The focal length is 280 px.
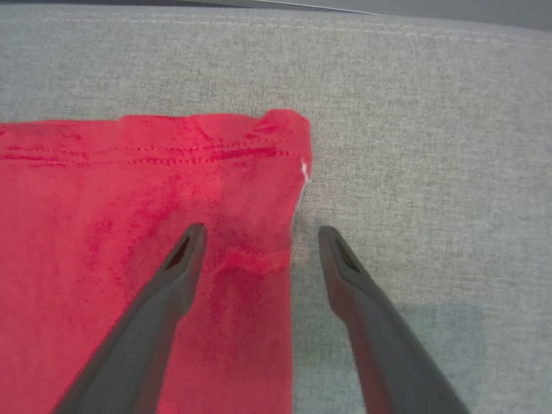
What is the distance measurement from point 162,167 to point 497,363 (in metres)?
0.189

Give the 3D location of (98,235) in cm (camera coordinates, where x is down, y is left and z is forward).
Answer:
(1.5, 9.2, 13.8)

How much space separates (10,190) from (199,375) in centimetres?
14.1

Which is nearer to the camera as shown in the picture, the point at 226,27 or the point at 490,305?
the point at 490,305

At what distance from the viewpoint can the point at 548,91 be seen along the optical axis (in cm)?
16.2

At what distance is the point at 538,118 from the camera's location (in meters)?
0.158

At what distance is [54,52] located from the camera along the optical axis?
15.5 centimetres

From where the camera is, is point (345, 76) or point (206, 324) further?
point (345, 76)

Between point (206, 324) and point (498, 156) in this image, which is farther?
point (498, 156)

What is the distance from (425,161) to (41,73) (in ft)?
0.735

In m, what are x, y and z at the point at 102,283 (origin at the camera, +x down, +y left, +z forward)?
(0.039, 0.087, 0.134)

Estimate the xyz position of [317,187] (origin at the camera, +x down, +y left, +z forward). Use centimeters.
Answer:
(-1.0, -2.1, 14.7)

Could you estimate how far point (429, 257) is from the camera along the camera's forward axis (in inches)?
5.70

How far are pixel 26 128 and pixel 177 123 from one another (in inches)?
3.47

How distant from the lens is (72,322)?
129mm

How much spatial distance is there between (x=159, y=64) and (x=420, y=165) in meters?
0.154

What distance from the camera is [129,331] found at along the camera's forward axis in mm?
61

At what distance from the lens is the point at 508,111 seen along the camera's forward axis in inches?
6.22

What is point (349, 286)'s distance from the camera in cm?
8.3

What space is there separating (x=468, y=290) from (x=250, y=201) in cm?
11.4

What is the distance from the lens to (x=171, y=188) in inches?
5.60
